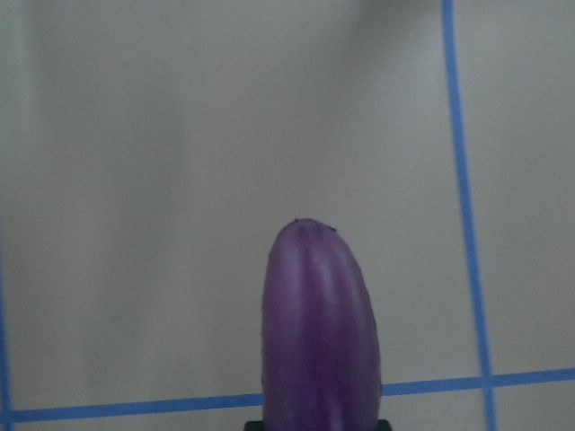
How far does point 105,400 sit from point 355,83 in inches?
13.21

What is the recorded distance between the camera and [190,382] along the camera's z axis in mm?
344

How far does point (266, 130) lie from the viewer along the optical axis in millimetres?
351

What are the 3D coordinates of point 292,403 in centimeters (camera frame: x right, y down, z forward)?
(0.2, 5.8, 13.0)

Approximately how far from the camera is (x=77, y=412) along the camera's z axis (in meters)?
0.339

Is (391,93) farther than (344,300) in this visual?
Yes

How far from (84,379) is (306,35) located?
0.341m

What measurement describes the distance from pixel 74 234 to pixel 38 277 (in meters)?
0.046

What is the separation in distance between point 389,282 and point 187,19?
0.280 metres

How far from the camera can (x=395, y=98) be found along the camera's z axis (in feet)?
1.165

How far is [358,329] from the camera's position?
13.4 cm

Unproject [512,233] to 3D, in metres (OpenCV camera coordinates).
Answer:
(0.192, 0.013, 0.356)

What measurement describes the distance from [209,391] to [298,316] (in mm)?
247

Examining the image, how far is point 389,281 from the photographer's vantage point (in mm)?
352

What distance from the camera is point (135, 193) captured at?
0.346 meters

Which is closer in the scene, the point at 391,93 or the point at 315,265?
the point at 315,265

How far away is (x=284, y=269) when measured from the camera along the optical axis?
0.474 feet

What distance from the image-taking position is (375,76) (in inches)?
13.97

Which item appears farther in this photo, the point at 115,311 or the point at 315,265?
the point at 115,311

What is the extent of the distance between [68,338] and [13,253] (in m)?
0.083

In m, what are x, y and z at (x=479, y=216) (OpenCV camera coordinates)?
(0.163, 0.000, 0.355)
